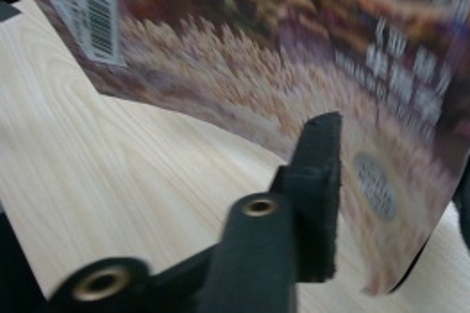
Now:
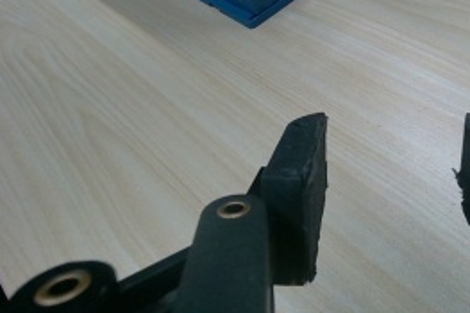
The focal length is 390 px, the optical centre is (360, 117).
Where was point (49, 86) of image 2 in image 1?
[94, 121]
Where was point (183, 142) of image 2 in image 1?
[218, 179]
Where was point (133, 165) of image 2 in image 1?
[172, 199]
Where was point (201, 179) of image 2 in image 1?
hidden
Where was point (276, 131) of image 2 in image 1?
hidden
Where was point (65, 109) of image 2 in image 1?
[109, 144]
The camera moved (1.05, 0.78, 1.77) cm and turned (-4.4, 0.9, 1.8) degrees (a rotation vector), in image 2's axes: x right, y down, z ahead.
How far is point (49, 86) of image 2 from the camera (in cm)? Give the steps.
Match in image 1: (94, 121)
Lens distortion: small
Without the rotation = (94, 121) rotated by (4.4, -0.9, -1.8) degrees = (84, 99)
Parallax in x = 84 - 49 = 35 px
Pixels from centre = 84 - 360 = -276 px
Depth = (focal length × move right - pixels from centre × move ahead) / parallax = (390 × 1.05 - (-276) × 1.77) / 35 = (409.5 - (-488.52)) / 35 = 898.02 / 35 = 25.7 cm
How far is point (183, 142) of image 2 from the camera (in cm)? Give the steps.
Match in image 1: (218, 179)
Lens distortion: small
Without the rotation = (218, 179) rotated by (4.4, -0.9, -1.8) degrees = (214, 153)
Parallax in x = 214 - 183 = 31 px
Pixels from centre = 214 - 360 = -146 px
Depth = (focal length × move right - pixels from centre × move ahead) / parallax = (390 × 1.05 - (-146) × 1.77) / 31 = (409.5 - (-258.42)) / 31 = 667.92 / 31 = 21.5 cm
